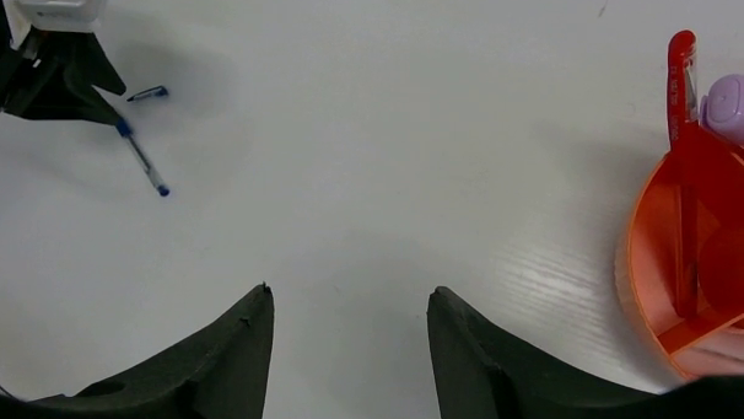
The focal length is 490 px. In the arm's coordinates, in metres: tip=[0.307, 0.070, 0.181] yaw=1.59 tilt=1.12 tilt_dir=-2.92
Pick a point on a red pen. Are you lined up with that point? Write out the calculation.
Red pen: pixel (683, 171)
Spot straight below the gripper: (465, 315)
Offset right in the image: about 0.117 m
Offset up in the image: about 0.060 m
Image right, in the arm's axes = (cos(yaw), sin(yaw)) = (cos(1.59), sin(1.59)) = (-0.019, 1.000)
Image up, in the arm's axes = (-sin(yaw), cos(yaw)) = (-1.000, -0.019)
Move = offset right * image right + offset up * image up = 0.117 * (-0.019, 1.000) + 0.060 * (-1.000, -0.019) = (-0.062, 0.116) m
New position = tip + move = (0.307, 0.070) + (-0.062, 0.116) = (0.245, 0.186) m
Distance to move = sqrt((-0.062)^2 + 0.116^2) = 0.132 m
Lined up (within 0.02 m)? 0.132 >= 0.02, so no
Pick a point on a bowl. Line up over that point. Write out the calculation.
Bowl: pixel (664, 295)
Spot straight below the gripper: (465, 315)
Offset right in the image: about 0.116 m
Offset up in the image: about 0.009 m
Image right, in the arm's axes = (cos(yaw), sin(yaw)) = (cos(1.59), sin(1.59)) = (-0.019, 1.000)
Image up, in the arm's axes = (-sin(yaw), cos(yaw)) = (-1.000, -0.019)
Move = offset right * image right + offset up * image up = 0.116 * (-0.019, 1.000) + 0.009 * (-1.000, -0.019) = (-0.011, 0.116) m
New position = tip + move = (0.307, 0.070) + (-0.011, 0.116) = (0.296, 0.186) m
Distance to move = sqrt((-0.011)^2 + 0.116^2) = 0.117 m
Lined up to begin with (within 0.02 m)? 0.117 >= 0.02, so no
